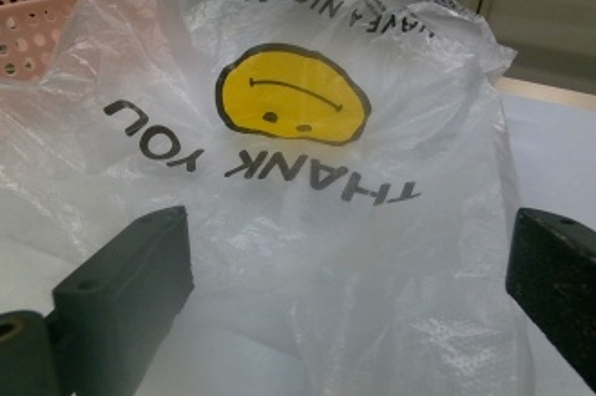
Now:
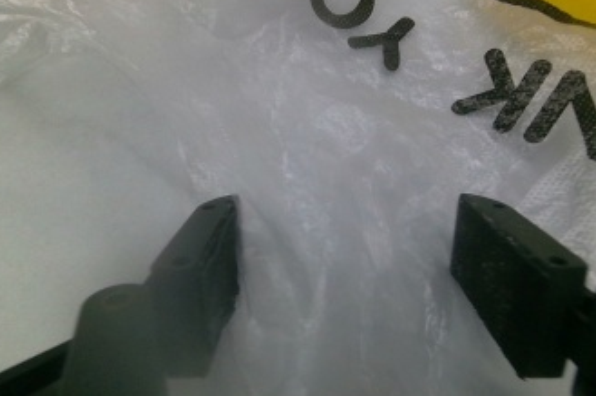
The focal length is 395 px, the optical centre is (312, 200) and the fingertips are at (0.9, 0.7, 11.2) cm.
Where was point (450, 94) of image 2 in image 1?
[223, 171]
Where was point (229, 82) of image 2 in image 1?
[99, 197]
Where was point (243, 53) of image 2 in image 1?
[103, 180]
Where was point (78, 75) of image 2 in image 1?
out of view
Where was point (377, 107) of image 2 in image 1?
[184, 187]
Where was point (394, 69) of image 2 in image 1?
[192, 170]
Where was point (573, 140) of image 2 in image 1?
[277, 175]
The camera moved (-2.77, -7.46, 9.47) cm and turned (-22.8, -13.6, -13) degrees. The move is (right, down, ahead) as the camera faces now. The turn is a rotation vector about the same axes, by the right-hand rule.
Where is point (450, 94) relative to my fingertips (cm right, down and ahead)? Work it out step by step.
Match in image 1: (223, 171)
Lens distortion: small
Corrected for the turn = (223, 171) rotated by (22.8, 13.6, 13) degrees = (343, -9)
Shift in x = 343 - 450 = -107 px
Pixels from centre = 343 - 312 = 31 px
Depth = (focal length * move right - pixels from centre * move ahead) / shift = (395 * (-2.77) - 31 * 9.47) / (-107) = (-1094.15 - 293.57) / (-107) = -1387.72 / (-107) = 13.0 cm
Right of the camera = (x - centre x) * depth / focal length = (450 - 312) * 13.0 / 395 = 4.5 cm
Down from the camera = (y - centre y) * depth / focal length = (94 - 200) * 13.0 / 395 = -3.5 cm
Offset = (right, down, depth) - fingertips = (4.5, -3.5, 13.0) - (0.9, 0.7, 11.2) = (3.6, -4.2, 1.8) cm
Between the fingers? no
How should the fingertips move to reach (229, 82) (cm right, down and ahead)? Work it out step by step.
Match in image 1: (99, 197)
Lens distortion: small
Corrected for the turn = (99, 197) rotated by (22.8, 13.6, 13) degrees = (217, -1)
Shift in y = -1 - 82 = -83 px
Pixels from centre = -1 - 200 = -201 px
Depth = (focal length * move down - pixels from centre * move ahead) / shift = (395 * (-7.46) - (-201) * 9.47) / (-83) = (-2946.7 - (-1903.47)) / (-83) = -1043.23 / (-83) = 12.6 cm
Right of the camera = (x - centre x) * depth / focal length = (229 - 312) * 12.6 / 395 = -2.6 cm
Down from the camera = (y - centre y) * depth / focal length = (82 - 200) * 12.6 / 395 = -3.8 cm
Offset = (right, down, depth) - fingertips = (-2.6, -3.8, 12.6) - (0.9, 0.7, 11.2) = (-3.5, -4.5, 1.4) cm
Between the fingers? no
